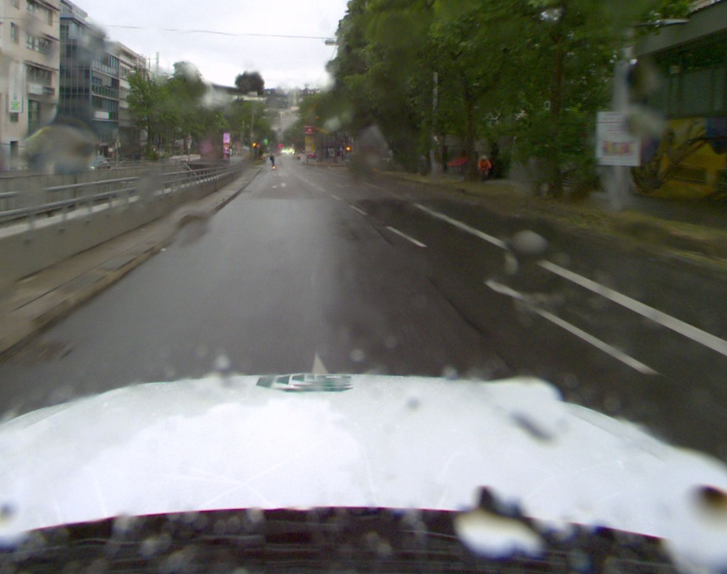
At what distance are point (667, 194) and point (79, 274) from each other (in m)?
21.7

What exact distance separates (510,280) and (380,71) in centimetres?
2395

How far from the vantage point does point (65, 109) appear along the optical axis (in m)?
64.8

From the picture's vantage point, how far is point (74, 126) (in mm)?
65647

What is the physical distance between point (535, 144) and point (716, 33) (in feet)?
29.4

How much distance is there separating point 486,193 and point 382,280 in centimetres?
1442

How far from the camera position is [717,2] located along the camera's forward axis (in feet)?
58.3

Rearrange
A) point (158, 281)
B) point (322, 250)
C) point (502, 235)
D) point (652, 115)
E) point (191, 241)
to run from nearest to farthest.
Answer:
1. point (158, 281)
2. point (322, 250)
3. point (191, 241)
4. point (502, 235)
5. point (652, 115)

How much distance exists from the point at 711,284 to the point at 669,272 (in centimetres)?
74

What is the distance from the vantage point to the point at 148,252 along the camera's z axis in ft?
29.0

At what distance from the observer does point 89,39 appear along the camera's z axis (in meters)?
63.1

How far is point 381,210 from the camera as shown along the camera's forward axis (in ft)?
55.9

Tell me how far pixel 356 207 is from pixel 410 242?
7.63 m

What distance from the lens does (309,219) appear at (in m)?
14.7

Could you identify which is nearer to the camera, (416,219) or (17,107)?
(416,219)

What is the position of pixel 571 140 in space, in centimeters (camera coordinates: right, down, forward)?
(507, -363, 1463)

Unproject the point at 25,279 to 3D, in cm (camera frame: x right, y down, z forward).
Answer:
(-385, -5, 630)

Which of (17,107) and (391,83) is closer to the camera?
(391,83)

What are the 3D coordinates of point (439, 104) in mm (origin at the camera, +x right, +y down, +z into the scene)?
(3940, -9638, 30358)

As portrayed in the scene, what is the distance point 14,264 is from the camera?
6.19 meters

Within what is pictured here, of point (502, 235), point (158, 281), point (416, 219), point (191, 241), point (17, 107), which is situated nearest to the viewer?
point (158, 281)

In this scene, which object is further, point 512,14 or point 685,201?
point 685,201

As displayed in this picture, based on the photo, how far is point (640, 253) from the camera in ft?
32.5
